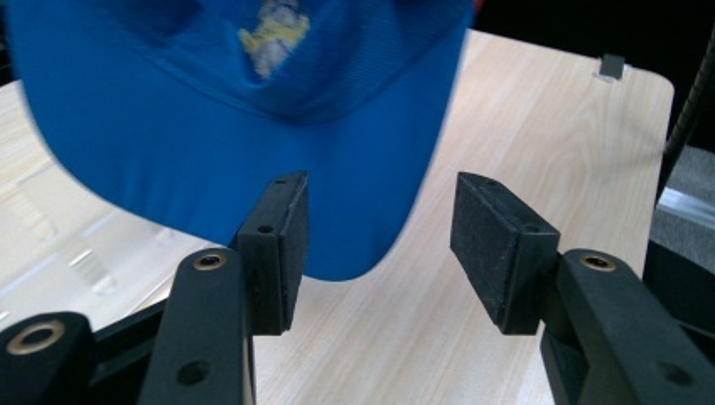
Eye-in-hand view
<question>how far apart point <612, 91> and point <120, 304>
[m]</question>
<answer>about 0.450 meters</answer>
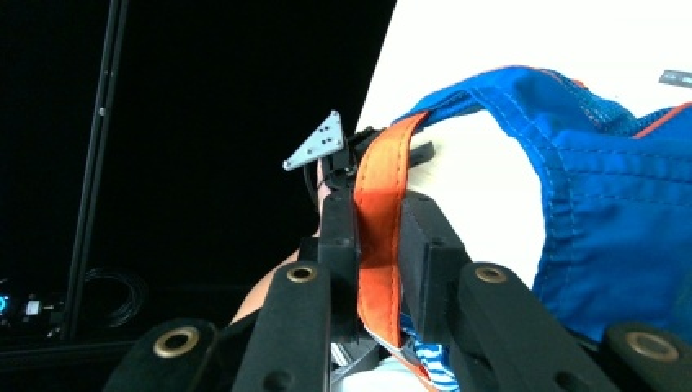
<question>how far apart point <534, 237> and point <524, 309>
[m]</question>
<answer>about 0.330 meters</answer>
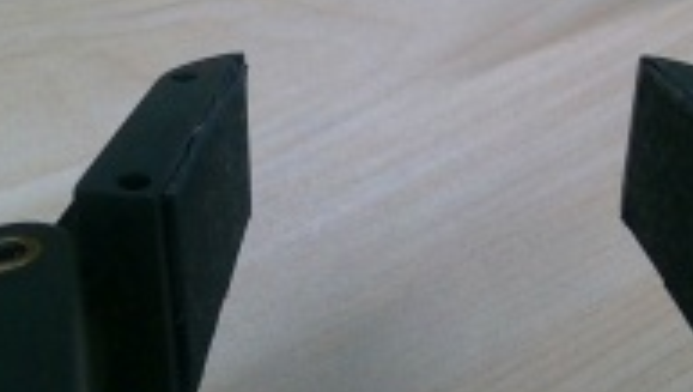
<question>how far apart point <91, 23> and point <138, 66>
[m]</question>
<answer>about 0.016 meters</answer>
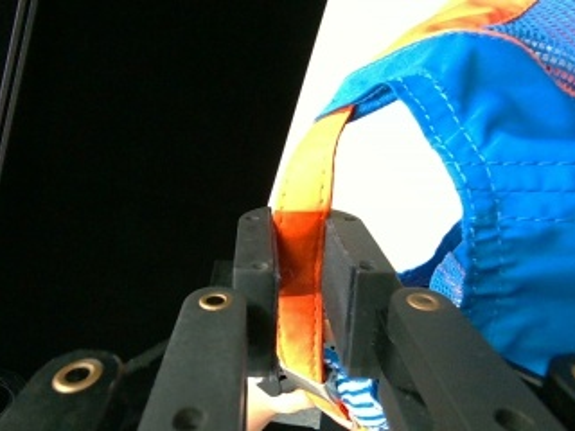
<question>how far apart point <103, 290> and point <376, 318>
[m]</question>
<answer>about 1.224 meters</answer>
